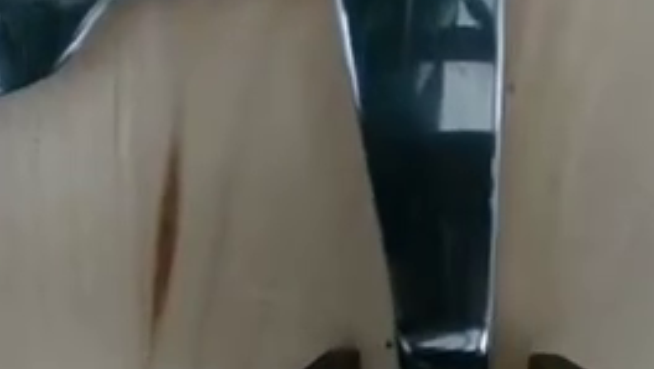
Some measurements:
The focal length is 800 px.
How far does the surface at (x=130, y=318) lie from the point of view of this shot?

Around 10.2 centimetres.

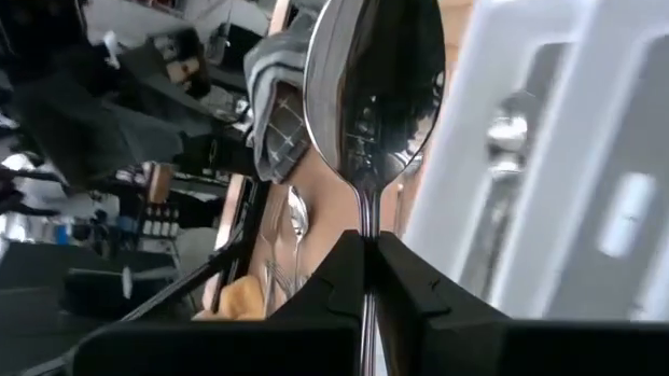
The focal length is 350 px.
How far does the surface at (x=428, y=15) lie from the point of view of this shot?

Around 9.3 centimetres.

